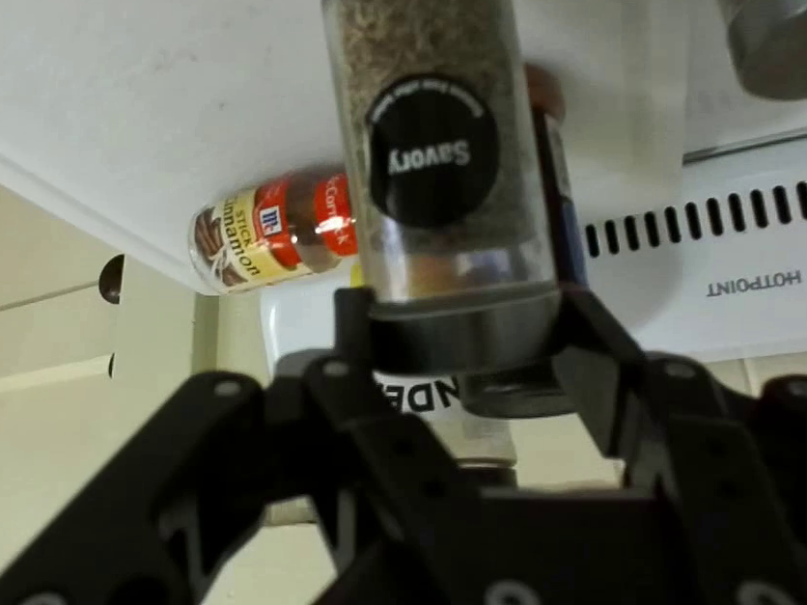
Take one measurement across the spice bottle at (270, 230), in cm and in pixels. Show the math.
Physical span: about 4.3 cm
Opposite edges: (260, 186), (283, 280)
Apparent span = sqrt((283 - 260)^2 + (280 - 186)^2) = 97 px
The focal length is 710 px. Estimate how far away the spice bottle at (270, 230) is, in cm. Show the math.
Distance from the camera = focal length * physical span / apparent span = 710 * 4.3 / 97 = 31.5 cm
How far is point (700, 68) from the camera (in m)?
0.311
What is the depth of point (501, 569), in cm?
7.3
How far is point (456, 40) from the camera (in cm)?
14.5
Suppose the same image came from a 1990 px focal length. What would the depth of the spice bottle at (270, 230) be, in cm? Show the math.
Distance from the camera = focal length * physical span / apparent span = 1990 * 4.3 / 97 = 88.2 cm
